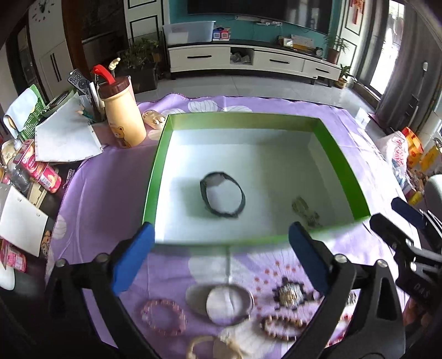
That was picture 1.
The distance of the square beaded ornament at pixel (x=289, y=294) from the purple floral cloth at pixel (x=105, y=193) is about 32.7 centimetres.
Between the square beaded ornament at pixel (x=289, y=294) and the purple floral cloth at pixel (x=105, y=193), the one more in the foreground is the square beaded ornament.
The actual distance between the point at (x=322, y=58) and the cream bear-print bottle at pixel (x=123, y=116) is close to 229.9 centimetres.
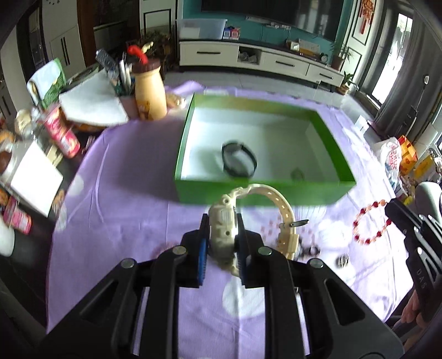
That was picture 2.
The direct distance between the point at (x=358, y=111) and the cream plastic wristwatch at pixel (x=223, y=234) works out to 268.8 centimetres.
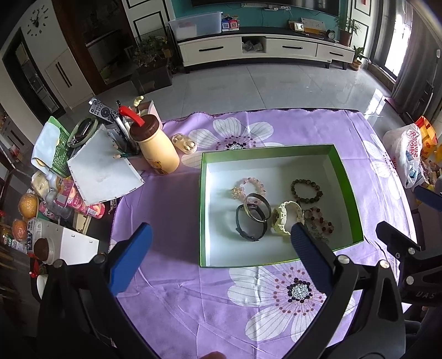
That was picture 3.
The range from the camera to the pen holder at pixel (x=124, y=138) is 36.2 centimetres.
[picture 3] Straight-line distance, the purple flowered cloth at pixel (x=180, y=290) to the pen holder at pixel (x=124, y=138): 36.1 centimetres.
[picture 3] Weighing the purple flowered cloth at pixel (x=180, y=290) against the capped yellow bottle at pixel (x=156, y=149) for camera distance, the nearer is the purple flowered cloth.
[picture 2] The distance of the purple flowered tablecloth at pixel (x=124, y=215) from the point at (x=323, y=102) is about 205.8 centimetres.
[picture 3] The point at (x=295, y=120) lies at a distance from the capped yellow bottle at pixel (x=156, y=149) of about 38.2 centimetres.
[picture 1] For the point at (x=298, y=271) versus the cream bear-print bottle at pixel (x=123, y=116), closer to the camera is the point at (x=298, y=271).
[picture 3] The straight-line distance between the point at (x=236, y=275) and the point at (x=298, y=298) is 13.1 centimetres.
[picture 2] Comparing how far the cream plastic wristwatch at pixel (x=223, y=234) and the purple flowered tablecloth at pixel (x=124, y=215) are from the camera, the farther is the purple flowered tablecloth.
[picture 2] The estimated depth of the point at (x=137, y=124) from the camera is 35.5 centimetres.
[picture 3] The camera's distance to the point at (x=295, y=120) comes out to 44.1 centimetres.
